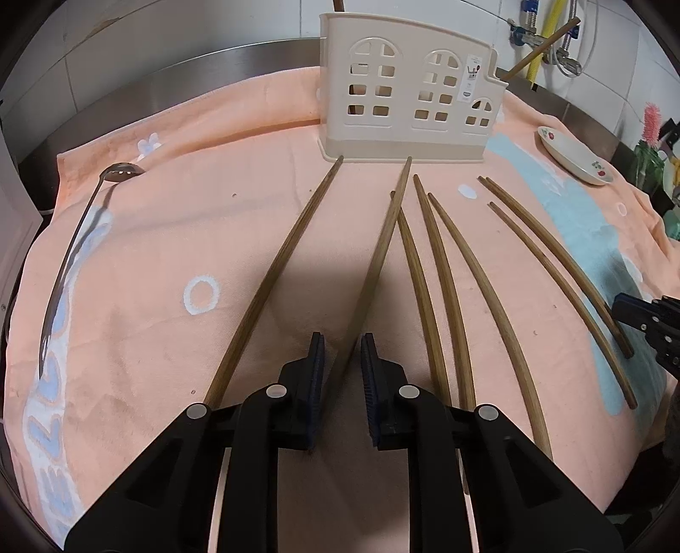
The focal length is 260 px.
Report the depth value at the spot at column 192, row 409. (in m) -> 0.066 m
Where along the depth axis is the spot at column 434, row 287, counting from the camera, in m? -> 0.151 m
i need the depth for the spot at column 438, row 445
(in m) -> 0.054 m
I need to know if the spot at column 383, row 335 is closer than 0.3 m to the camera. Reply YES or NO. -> YES
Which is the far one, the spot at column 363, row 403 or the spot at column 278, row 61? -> The spot at column 278, row 61
